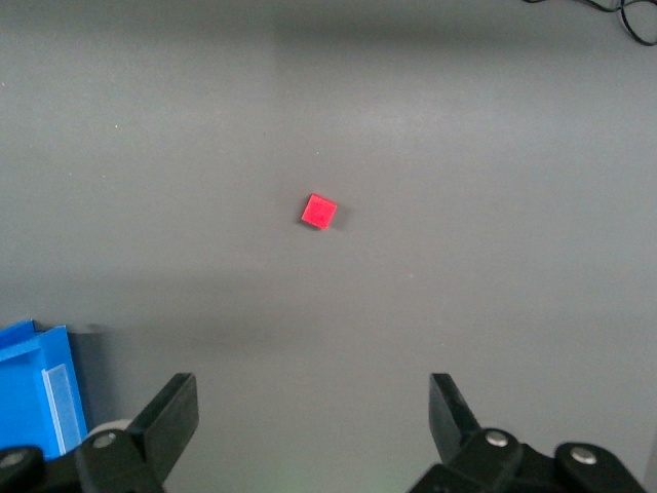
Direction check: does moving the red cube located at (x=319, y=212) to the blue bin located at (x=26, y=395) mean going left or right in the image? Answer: left
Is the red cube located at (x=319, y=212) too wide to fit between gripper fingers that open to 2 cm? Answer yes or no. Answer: yes
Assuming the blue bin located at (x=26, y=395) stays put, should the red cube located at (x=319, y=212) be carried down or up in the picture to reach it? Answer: down
